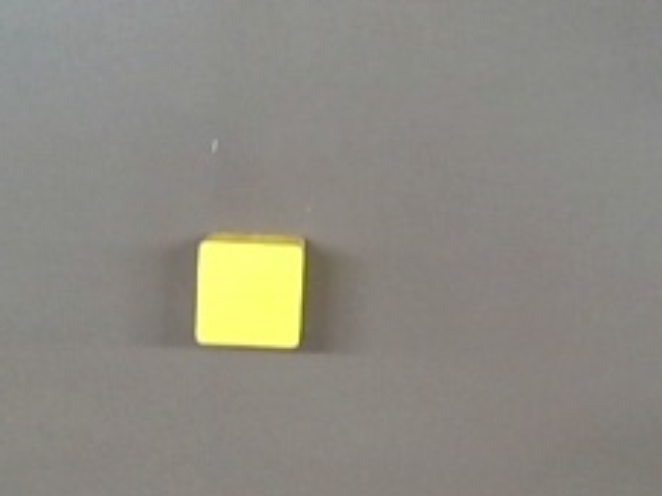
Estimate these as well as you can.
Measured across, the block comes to 0.06 meters.
